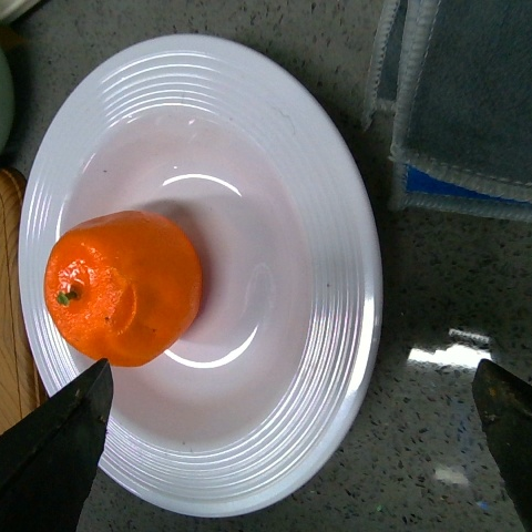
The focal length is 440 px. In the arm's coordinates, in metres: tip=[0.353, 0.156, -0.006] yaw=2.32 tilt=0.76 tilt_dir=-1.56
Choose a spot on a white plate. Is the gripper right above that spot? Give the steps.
White plate: pixel (188, 128)
Going straight down, the gripper lands at: (369, 334)
Error right in the image ≈ -0.091 m
Error up in the image ≈ 0.083 m
Image right, in the arm's axes = (cos(yaw), sin(yaw)) = (cos(2.32), sin(2.32)) = (-0.681, 0.732)
Image up, in the arm's axes = (-sin(yaw), cos(yaw)) = (-0.732, -0.681)
Move = error right × image right + error up × image up = -0.091 × (-0.681, 0.732) + 0.083 × (-0.732, -0.681) = (0.001, -0.123) m
Target = tip + move = (0.353, 0.156) + (0.001, -0.123) = (0.354, 0.033) m
Length of the move = √(0.001² + (-0.123)²) = 0.123 m
Lined up (within 0.02 m)? 0.123 ≥ 0.02, so no
